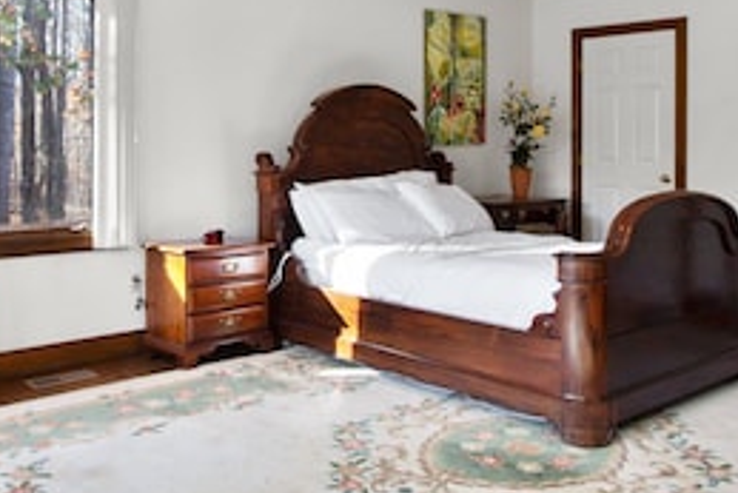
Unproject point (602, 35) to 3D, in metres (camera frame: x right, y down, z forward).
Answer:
(1.78, -1.64, 6.81)

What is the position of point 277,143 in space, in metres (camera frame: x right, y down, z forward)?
(-0.58, -0.65, 5.43)

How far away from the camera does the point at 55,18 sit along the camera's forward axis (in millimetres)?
4424

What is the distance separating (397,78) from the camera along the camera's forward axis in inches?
243

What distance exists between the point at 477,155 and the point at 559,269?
335 centimetres

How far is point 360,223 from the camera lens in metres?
4.96

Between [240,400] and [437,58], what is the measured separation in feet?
10.9

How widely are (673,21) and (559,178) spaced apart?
4.84 feet

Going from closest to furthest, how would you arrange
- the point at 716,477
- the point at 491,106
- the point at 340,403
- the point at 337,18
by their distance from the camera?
the point at 716,477 → the point at 340,403 → the point at 337,18 → the point at 491,106

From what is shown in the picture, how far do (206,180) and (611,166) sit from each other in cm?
332

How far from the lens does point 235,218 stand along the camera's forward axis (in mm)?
5284

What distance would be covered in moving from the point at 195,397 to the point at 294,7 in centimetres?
262

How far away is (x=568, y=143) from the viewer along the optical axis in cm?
708

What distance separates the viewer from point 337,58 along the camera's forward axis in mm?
5735

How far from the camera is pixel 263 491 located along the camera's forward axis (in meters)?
3.06

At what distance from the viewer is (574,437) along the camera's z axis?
11.9ft

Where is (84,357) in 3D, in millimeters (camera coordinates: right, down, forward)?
(-1528, 585, 4657)

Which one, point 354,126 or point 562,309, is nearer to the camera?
point 562,309

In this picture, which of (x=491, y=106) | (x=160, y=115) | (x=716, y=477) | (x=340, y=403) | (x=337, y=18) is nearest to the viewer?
(x=716, y=477)

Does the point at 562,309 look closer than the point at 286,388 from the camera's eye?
Yes

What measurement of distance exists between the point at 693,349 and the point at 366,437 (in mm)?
1610

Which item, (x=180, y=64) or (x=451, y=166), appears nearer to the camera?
(x=180, y=64)

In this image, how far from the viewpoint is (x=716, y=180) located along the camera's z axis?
6.37 meters
